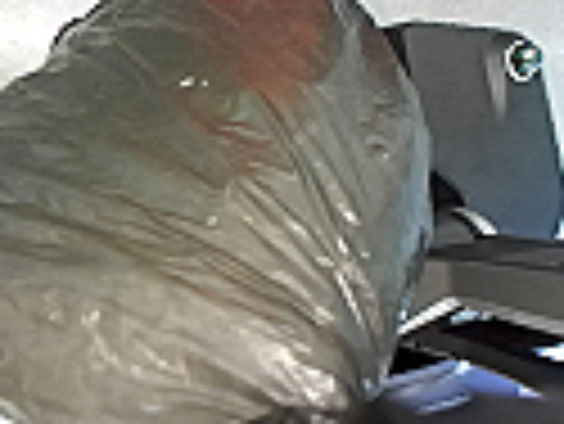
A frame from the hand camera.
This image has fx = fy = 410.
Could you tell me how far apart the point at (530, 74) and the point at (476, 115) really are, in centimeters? 11.1
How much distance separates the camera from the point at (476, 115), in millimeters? 546
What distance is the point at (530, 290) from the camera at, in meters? 0.283
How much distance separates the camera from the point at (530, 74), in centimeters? 58.2
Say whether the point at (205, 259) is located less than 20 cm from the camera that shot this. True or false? true
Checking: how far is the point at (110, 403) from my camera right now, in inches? 4.6
